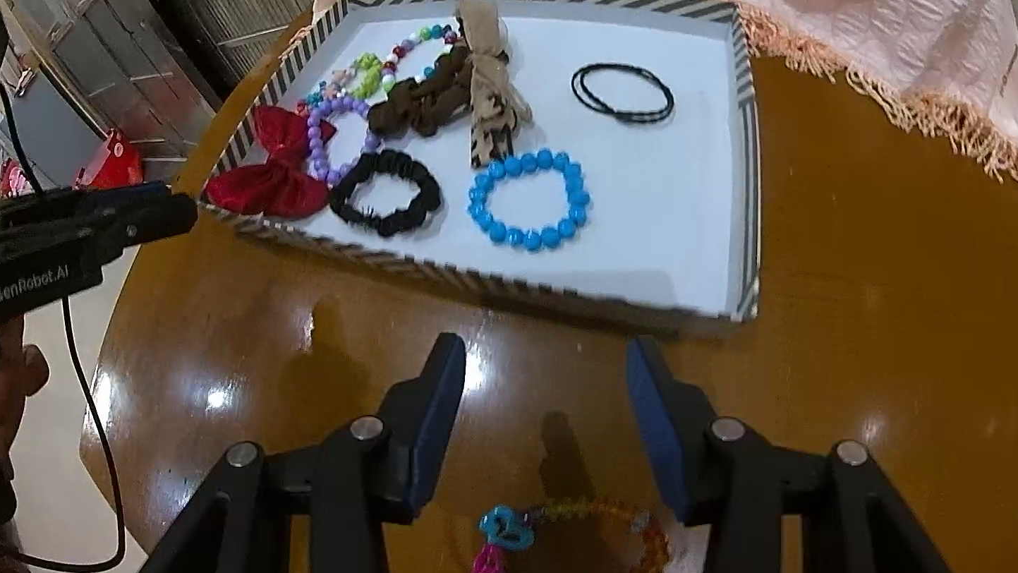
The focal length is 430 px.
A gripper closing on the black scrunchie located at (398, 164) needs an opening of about 4.9 centimetres.
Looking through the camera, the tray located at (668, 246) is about 21.1 centimetres away.
